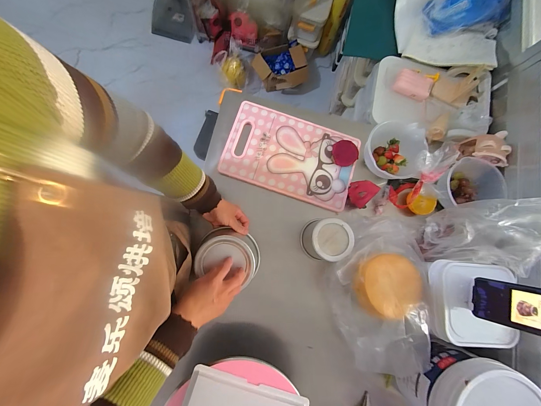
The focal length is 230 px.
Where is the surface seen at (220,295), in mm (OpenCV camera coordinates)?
(-97, 181, 458)

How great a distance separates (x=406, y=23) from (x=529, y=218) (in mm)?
725

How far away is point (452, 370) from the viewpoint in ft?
1.507

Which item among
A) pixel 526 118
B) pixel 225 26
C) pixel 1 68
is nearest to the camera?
pixel 1 68

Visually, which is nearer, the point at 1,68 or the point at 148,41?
the point at 1,68

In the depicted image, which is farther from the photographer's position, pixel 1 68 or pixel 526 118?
pixel 526 118

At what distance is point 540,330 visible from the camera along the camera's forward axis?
1.312 ft

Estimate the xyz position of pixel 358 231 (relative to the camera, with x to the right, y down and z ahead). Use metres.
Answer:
(0.213, 0.070, 0.567)

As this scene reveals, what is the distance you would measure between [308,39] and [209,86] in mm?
639

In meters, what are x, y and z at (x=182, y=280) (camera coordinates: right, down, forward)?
(-0.177, 0.155, 0.472)

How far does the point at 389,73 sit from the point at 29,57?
0.822m

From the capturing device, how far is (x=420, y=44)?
74.5 cm

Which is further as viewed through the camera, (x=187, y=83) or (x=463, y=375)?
(x=187, y=83)

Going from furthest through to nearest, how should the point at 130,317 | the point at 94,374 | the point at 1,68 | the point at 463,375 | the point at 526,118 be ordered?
the point at 526,118 → the point at 463,375 → the point at 130,317 → the point at 94,374 → the point at 1,68

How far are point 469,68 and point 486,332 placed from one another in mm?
713

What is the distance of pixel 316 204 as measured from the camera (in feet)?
2.097

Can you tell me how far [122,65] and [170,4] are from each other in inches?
18.49

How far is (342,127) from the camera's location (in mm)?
729

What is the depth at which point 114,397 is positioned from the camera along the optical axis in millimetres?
317

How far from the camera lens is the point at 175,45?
147.5 cm

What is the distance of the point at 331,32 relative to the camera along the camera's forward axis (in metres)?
1.377

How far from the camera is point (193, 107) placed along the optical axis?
4.430ft

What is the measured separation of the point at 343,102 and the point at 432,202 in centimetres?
64.2
